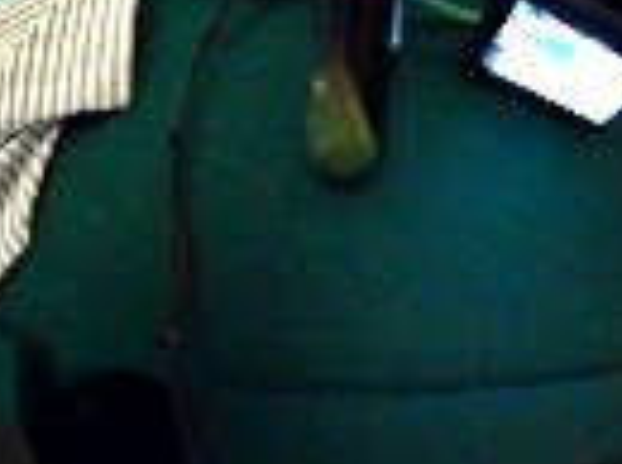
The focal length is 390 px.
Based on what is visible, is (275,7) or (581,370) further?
(275,7)

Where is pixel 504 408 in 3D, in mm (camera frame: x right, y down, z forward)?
(98, 101, 183)

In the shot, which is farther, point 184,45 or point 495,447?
point 184,45

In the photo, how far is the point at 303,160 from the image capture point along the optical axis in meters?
0.252

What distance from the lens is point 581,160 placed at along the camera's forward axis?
242 millimetres

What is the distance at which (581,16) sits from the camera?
15.7 centimetres

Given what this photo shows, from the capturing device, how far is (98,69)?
247 mm

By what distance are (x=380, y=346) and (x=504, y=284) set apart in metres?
0.087

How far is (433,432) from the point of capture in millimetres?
181

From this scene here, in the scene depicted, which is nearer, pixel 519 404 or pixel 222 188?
pixel 519 404

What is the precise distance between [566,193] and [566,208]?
0.011 metres

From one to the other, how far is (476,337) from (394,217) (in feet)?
0.294

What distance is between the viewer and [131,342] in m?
0.229

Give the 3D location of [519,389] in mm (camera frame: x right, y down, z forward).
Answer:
(108, 92, 186)

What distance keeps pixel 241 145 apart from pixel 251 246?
0.067 metres

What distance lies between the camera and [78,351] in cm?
22.8

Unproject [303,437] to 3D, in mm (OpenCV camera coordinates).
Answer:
(-8, 103, 183)

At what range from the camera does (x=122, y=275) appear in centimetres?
23.8

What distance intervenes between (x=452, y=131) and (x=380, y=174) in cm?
6.2

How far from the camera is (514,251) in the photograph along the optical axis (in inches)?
9.06

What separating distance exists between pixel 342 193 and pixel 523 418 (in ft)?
0.566
